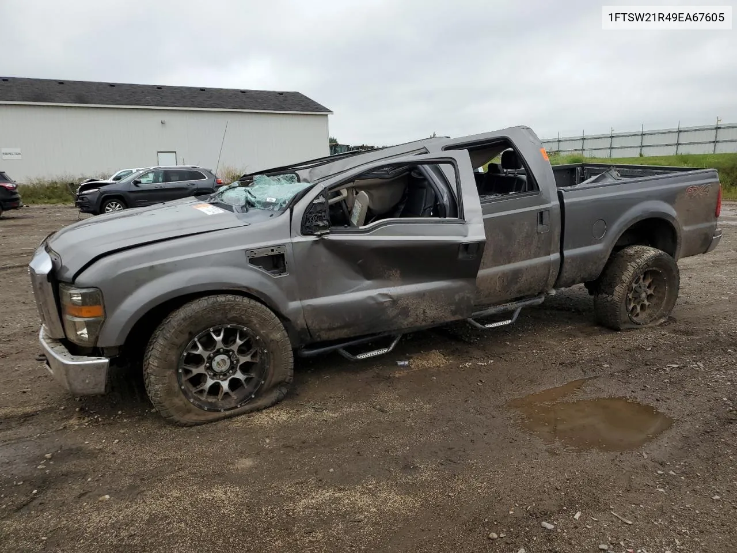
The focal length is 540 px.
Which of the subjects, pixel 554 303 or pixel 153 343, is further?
pixel 554 303

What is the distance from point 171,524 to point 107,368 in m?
1.11

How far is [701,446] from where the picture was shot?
319 cm

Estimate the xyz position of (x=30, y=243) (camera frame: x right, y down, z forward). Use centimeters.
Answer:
(-714, -69, 1134)

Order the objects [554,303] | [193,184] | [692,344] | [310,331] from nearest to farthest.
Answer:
[310,331]
[692,344]
[554,303]
[193,184]

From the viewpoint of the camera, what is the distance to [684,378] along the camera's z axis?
13.6 ft

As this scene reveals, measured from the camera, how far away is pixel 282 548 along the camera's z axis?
2.40m

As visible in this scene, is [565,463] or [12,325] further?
[12,325]

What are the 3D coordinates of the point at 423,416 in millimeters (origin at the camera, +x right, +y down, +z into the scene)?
(370, 940, 3611)

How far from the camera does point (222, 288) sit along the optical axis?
3.43 meters

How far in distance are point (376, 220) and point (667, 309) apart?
3.20m

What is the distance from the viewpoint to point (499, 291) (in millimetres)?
4539

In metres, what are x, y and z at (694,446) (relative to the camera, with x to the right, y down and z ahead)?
(1.94, 1.01, 3.19)

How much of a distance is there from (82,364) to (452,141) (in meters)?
3.22

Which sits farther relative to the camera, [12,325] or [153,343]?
[12,325]

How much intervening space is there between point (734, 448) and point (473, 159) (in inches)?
118

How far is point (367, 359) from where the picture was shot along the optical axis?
15.2 ft

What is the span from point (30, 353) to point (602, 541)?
15.5 feet

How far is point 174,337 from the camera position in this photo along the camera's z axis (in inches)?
130

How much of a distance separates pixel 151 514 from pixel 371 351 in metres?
2.02

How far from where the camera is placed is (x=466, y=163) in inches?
166

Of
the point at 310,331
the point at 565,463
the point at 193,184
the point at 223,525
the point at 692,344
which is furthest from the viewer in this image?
the point at 193,184

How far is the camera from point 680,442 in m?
3.24
